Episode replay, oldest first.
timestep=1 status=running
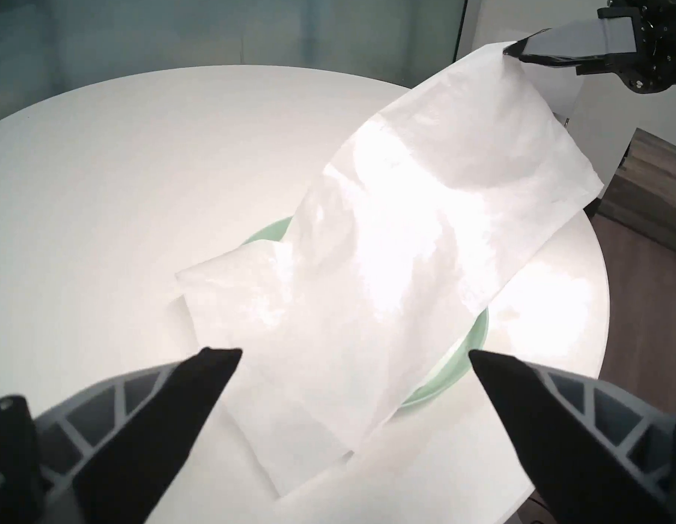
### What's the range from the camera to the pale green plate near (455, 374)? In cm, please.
22.1 centimeters

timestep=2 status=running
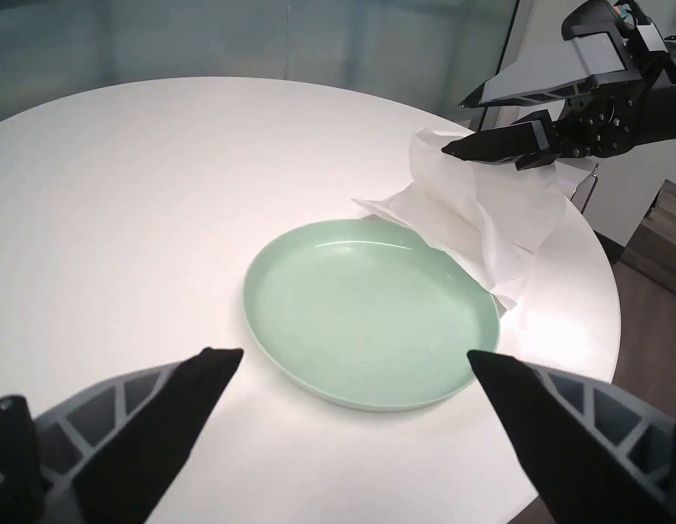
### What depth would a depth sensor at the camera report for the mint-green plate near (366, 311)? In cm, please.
26.9 centimeters

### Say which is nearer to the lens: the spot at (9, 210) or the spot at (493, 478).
the spot at (493, 478)

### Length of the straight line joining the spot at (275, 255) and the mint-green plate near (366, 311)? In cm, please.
8.9 centimeters

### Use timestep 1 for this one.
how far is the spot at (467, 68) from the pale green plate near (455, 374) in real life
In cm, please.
20.8 centimeters

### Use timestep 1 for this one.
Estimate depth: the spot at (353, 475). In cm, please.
17.8 centimeters

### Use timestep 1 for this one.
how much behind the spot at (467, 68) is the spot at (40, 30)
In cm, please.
37.7 centimeters

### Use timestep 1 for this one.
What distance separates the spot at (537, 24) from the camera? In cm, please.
165.2 centimeters

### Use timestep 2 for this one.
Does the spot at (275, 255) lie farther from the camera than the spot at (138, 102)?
nope

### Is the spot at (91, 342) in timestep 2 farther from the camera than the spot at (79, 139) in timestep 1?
nope

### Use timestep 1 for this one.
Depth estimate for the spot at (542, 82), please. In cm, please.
164.7 centimeters

